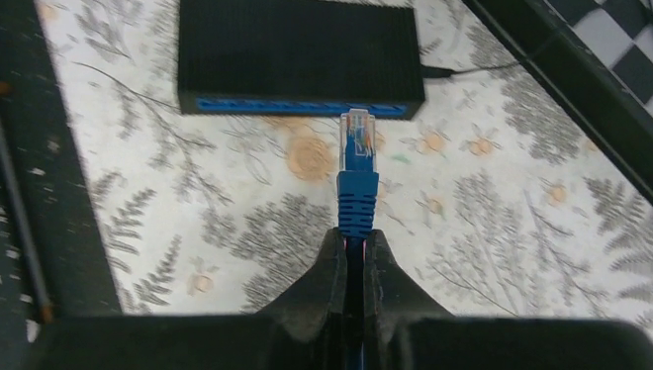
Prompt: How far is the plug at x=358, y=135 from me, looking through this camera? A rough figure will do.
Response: Depth: 0.14 m.

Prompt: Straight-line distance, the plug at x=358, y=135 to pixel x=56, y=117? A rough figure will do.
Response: Estimated: 0.20 m.

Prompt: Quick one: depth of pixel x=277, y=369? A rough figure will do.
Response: Around 0.04 m.

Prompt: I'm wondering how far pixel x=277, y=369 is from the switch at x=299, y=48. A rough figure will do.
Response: Estimated: 0.23 m.

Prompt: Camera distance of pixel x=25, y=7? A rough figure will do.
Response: It's 0.26 m away.

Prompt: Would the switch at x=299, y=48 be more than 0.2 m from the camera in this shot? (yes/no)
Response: Yes.

